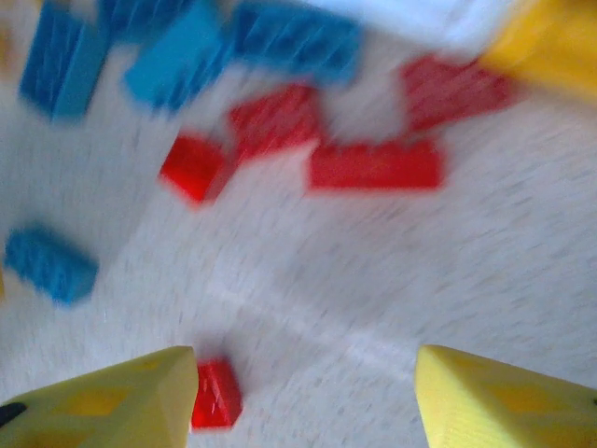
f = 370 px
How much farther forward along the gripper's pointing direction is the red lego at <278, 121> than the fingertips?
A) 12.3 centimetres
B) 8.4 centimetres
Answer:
A) 12.3 centimetres
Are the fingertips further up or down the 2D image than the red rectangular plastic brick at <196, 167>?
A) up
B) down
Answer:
B) down
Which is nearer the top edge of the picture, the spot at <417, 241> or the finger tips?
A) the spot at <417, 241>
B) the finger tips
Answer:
A) the spot at <417, 241>
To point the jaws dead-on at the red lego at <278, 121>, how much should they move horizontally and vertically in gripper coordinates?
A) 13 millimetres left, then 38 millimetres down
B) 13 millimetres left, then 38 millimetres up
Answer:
B) 13 millimetres left, then 38 millimetres up
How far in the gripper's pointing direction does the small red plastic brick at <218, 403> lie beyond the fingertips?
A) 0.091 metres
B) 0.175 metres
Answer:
A) 0.091 metres
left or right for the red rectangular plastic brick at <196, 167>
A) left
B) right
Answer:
A) left
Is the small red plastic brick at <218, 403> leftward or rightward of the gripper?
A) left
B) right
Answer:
A) left
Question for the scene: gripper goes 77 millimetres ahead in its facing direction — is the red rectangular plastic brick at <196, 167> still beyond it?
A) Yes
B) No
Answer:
A) Yes
